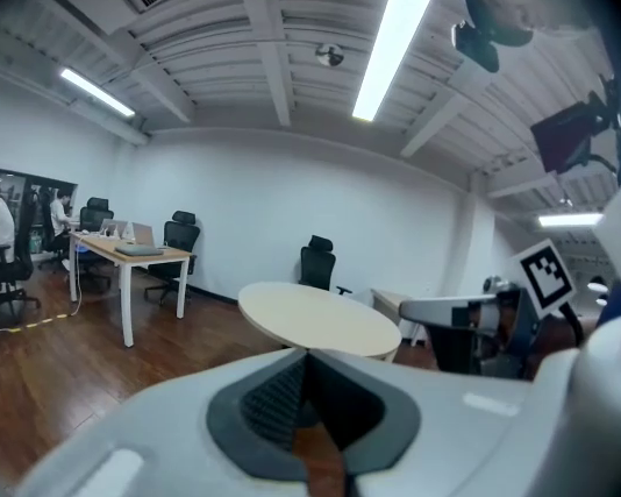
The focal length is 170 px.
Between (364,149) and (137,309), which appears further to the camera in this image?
(364,149)

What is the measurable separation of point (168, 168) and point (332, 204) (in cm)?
251.6

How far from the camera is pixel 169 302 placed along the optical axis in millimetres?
1649

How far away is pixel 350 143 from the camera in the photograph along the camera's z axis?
2053 mm

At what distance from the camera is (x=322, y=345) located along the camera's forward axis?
56.5 cm

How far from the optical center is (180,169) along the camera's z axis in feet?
6.932

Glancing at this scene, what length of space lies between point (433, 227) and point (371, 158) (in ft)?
4.098

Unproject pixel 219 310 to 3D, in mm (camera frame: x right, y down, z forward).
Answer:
(-1113, 745, 1892)

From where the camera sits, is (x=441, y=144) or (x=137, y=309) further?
(x=441, y=144)

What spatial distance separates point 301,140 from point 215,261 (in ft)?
6.483

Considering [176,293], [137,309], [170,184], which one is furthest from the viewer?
[170,184]

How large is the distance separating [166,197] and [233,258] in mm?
1452

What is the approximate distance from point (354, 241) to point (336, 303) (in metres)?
1.187

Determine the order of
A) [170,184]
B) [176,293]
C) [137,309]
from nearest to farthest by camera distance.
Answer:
[137,309] < [176,293] < [170,184]

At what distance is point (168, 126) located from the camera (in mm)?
1980

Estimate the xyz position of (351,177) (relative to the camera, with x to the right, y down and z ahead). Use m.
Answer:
(0.529, -0.908, 2.171)

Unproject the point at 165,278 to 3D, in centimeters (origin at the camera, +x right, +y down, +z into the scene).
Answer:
(-214.2, 41.4, 209.4)

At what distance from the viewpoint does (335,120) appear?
2038 mm

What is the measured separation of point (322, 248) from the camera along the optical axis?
2088 millimetres

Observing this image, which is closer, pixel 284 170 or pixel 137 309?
pixel 137 309

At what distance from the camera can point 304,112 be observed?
6.652 ft

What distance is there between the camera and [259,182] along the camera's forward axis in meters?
2.148

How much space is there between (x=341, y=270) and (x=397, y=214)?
1.037m
